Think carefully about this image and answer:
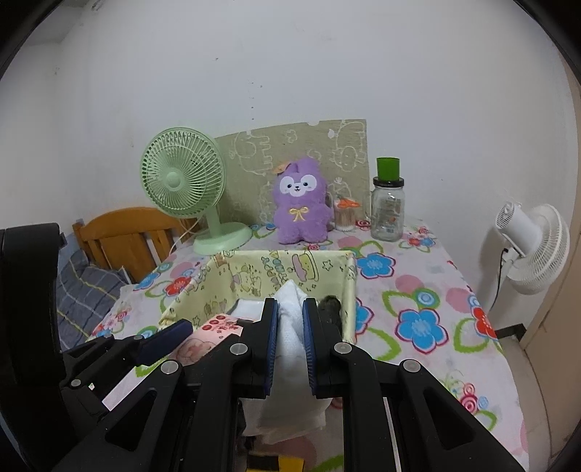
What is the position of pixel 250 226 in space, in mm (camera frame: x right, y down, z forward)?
(-121, -73, 700)

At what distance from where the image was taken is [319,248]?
499 millimetres

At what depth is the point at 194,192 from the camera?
1.429 feet

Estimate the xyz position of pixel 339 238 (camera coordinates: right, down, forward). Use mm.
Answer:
(123, -25, 528)

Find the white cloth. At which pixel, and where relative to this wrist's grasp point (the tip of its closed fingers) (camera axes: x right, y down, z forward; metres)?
[289, 327], offset (-0.001, 0.003, -0.020)

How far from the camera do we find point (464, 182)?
49.5 centimetres

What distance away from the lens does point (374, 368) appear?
65mm

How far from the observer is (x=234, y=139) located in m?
0.58

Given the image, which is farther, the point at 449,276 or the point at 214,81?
the point at 214,81

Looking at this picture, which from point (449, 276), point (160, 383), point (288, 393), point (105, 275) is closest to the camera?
point (160, 383)

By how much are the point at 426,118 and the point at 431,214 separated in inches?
11.24

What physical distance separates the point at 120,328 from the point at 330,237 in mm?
509

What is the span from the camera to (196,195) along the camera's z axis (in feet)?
1.45

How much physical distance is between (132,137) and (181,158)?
0.47m

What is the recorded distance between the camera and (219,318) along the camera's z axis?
0.19 metres

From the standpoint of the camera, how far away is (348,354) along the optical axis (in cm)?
7.3

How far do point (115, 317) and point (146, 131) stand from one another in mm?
622

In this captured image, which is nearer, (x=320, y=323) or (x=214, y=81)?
(x=320, y=323)
